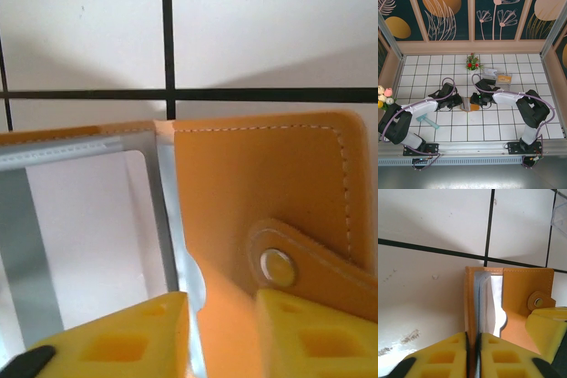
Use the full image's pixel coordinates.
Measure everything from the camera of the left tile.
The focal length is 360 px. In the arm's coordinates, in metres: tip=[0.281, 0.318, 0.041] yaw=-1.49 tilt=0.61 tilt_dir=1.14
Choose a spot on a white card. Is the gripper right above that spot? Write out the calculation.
White card: pixel (79, 246)
Where the gripper would land: (238, 296)
Offset right in the image ≈ -0.053 m
Offset up in the image ≈ 0.008 m
Image right, in the arm's axes = (cos(yaw), sin(yaw)) = (cos(-1.49), sin(-1.49)) = (0.081, -0.997)
Image up, in the arm's axes = (-sin(yaw), cos(yaw)) = (0.997, 0.081)
Move = offset right · image right + offset up · image up = -0.053 · (0.081, -0.997) + 0.008 · (0.997, 0.081) = (0.004, 0.053) m
Goal = tip + move = (0.281, 0.318) + (0.004, 0.053) = (0.285, 0.371) m
Distance to move = √(0.004² + 0.053²) = 0.053 m
Lined up (within 0.02 m)? 0.053 ≥ 0.02, so no
